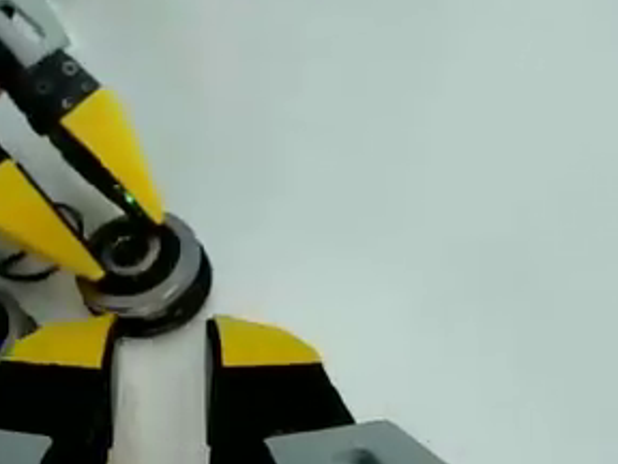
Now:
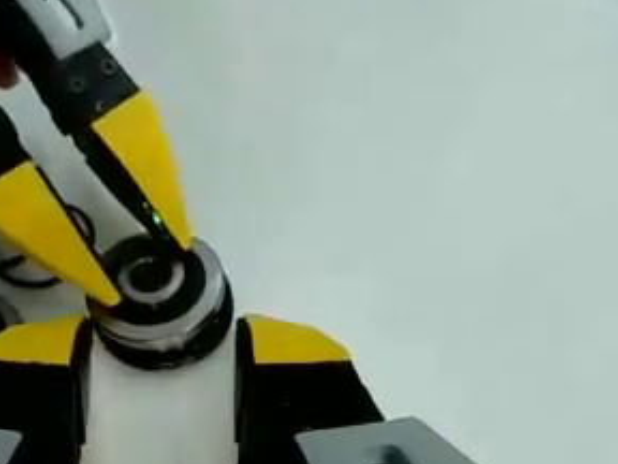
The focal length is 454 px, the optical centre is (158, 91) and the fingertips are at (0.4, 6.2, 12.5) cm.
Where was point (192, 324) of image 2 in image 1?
[170, 290]
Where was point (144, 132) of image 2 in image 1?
[110, 122]
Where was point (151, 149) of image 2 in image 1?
[117, 137]
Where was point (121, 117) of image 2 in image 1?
[86, 111]
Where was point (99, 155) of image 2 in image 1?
[71, 148]
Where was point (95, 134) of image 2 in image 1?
[64, 128]
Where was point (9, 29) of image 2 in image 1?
out of view
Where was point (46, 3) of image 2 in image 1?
[10, 21]
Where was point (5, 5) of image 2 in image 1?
out of view
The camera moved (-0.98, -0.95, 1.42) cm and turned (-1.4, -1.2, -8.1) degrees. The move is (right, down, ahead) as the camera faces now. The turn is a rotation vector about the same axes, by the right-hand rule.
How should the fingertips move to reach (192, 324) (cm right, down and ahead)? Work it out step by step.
Same point in image 1: (170, 290)
Lens distortion: too large to triangulate
Depth ≈ 11.3 cm
Right of the camera ≈ 0.9 cm
Down from the camera ≈ 6.4 cm
From the fingertips = (right, down, depth) - fingertips = (0.9, 6.4, 11.3) - (0.4, 6.2, 12.5) = (0.5, 0.2, -1.2) cm
Between the fingers? yes
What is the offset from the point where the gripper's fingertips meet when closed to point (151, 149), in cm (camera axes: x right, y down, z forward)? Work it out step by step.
Same point in image 1: (117, 137)
Lens distortion: small
With the camera's turn undone = (117, 137) rotated by (1.4, 1.2, 8.1) degrees = (121, 120)
Disparity in x = 121 - 151 = -30 px
Pixels from centre = 121 - 158 = -37 px
Depth = (focal length × move right - pixels from centre × move ahead) / disparity = (454 × (-0.98) - (-37) × 1.42) / (-30) = (-444.92 - (-52.54)) / (-30) = -392.38 / (-30) = 13.1 cm
Right of the camera = (x - centre x) × depth / focal length = (151 - 158) × 13.1 / 454 = -0.2 cm
Down from the camera = (y - centre y) × depth / focal length = (149 - 91) × 13.1 / 454 = 1.7 cm
From the fingertips = (right, down, depth) - fingertips = (-0.2, 1.7, 13.1) - (0.4, 6.2, 12.5) = (-0.6, -4.5, 0.6) cm
Between the fingers? no
